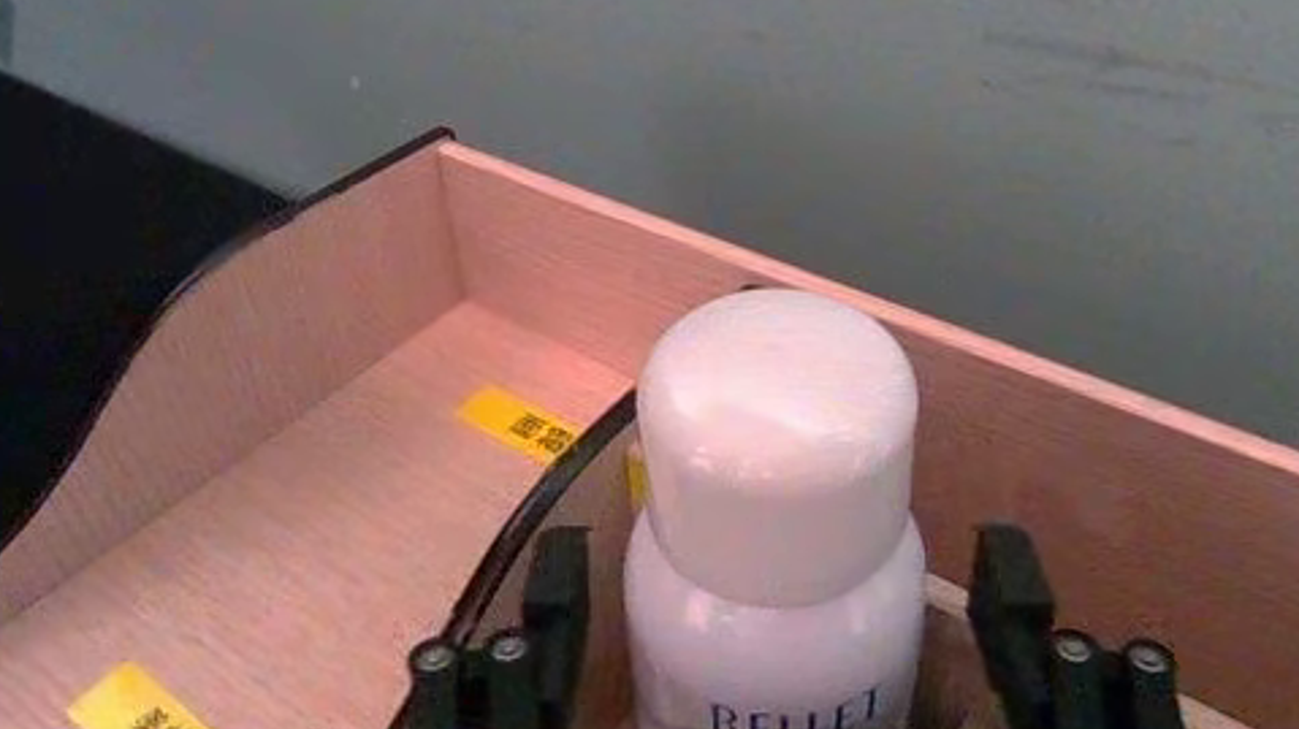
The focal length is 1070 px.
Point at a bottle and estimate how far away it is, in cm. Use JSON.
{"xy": [774, 554], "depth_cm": 13.0}
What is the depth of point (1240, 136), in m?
0.27
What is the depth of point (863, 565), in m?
0.14
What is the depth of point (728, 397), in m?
0.13
